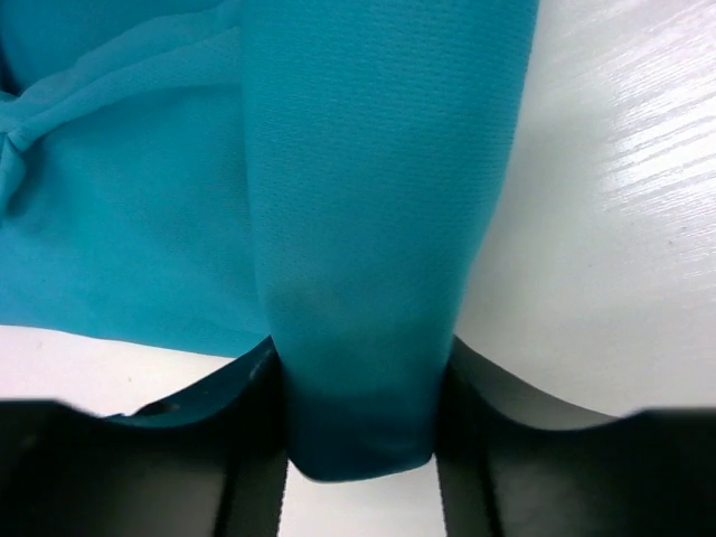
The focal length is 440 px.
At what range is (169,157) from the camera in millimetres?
156

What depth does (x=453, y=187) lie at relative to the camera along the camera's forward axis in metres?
0.087

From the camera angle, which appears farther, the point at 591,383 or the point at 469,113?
the point at 591,383

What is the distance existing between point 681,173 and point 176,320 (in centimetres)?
18.8

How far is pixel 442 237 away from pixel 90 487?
7.2cm

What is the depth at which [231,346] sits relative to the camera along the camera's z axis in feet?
0.617

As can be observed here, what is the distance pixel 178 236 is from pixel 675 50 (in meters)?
0.163

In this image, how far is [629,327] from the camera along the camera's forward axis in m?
0.126

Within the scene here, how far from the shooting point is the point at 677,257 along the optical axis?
0.373 feet

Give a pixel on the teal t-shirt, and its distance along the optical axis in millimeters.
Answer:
(368, 203), 88 millimeters

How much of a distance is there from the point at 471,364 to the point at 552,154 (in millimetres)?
59

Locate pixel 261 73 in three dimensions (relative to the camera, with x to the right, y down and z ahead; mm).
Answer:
(-20, -39, 85)

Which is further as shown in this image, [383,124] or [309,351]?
[309,351]

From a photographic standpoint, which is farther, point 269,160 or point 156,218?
point 156,218

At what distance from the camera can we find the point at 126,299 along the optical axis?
198mm

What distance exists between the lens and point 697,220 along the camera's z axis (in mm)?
108

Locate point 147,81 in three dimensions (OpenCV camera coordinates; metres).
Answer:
(-0.069, -0.061, 0.139)

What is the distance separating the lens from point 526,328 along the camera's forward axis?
0.138 meters
